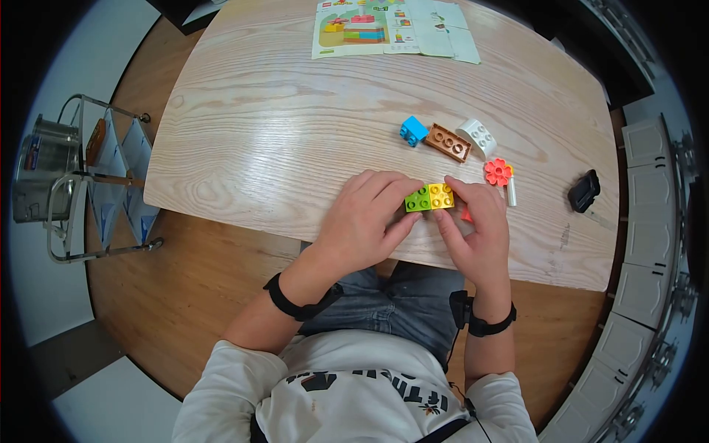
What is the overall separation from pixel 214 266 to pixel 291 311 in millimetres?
1113

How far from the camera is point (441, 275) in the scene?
0.468 m

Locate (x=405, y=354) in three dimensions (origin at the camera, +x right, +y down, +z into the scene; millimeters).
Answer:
(76, 193, 324)

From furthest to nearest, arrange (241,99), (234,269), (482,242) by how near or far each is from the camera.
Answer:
(234,269)
(241,99)
(482,242)

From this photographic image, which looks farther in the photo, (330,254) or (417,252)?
(417,252)

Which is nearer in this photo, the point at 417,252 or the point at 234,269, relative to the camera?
the point at 417,252

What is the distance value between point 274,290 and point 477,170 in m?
0.328

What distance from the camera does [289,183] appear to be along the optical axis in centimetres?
30.4

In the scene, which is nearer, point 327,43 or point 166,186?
point 327,43

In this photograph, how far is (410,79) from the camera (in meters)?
0.282

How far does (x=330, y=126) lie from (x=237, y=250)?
1.014 m

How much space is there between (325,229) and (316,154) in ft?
0.361

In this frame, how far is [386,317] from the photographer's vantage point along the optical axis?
444mm

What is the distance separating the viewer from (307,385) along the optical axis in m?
0.223

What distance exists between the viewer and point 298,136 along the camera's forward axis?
0.300m

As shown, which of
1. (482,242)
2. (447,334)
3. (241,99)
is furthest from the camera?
(447,334)

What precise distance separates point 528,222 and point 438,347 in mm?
309

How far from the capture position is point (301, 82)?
29.2 centimetres

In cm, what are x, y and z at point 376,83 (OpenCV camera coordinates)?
(2.8, -22.5, 28.7)

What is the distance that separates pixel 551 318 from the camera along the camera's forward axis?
3.225 ft

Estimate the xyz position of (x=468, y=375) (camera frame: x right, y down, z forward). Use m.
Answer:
(0.204, 0.261, 0.323)

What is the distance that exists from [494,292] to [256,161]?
1.245ft

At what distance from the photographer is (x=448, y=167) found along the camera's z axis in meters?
0.292
